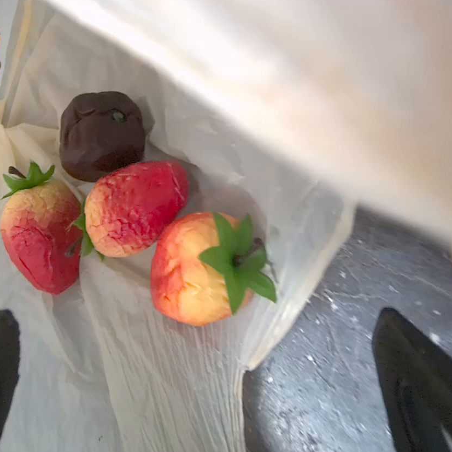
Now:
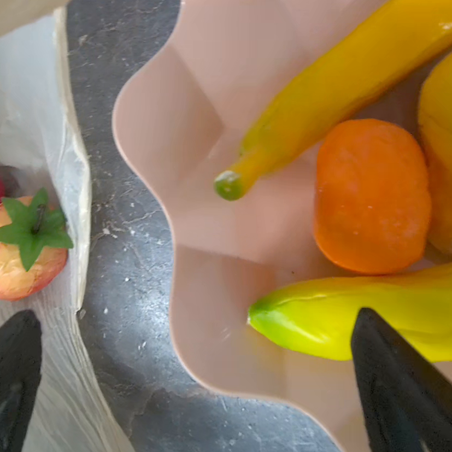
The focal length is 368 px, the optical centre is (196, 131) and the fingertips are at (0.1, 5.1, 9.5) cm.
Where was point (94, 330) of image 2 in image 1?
[250, 395]
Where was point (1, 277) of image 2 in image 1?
[191, 301]
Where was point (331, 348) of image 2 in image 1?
out of view
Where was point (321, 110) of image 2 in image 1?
out of view
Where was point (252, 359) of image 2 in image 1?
out of view
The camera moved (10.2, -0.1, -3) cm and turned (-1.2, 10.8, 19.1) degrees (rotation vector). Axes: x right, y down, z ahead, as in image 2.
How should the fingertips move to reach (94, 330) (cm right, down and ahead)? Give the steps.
Same point in image 1: (250, 395)
Lens distortion: small
With the camera's turn undone = (250, 395) rotated by (1.2, -10.8, -19.1) degrees = (260, 356)
Parallax in x = 260 - 94 = 166 px
Pixels from centre = 260 - 196 = 64 px
Depth = (focal length × move right - pixels from centre × move ahead) / parallax = (368 × 10.2 - 64 × (-3)) / 166 = (3753.6 - (-192)) / 166 = 3945.6 / 166 = 23.8 cm
Right of the camera ≈ -6.5 cm
Down from the camera ≈ 12.1 cm
From the fingertips = (right, down, depth) - fingertips = (-6.5, 12.1, 23.8) - (0.1, 5.1, 9.5) = (-6.6, 7.0, 14.3) cm
Between the fingers? no
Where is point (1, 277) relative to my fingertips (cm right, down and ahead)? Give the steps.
Same point in image 1: (191, 301)
Lens distortion: small
With the camera's turn undone = (191, 301) rotated by (1.2, -10.8, -19.1) degrees = (177, 297)
Parallax in x = 177 - 1 = 176 px
Pixels from centre = 177 - 196 = -19 px
Depth = (focal length × move right - pixels from centre × move ahead) / parallax = (368 × 10.2 - (-19) × (-3)) / 176 = (3753.6 - 57) / 176 = 3696.6 / 176 = 21.0 cm
Right of the camera ≈ -11.1 cm
Down from the camera ≈ 7.8 cm
From the fingertips = (right, down, depth) - fingertips = (-11.1, 7.8, 21.0) - (0.1, 5.1, 9.5) = (-11.2, 2.7, 11.5) cm
Between the fingers? no
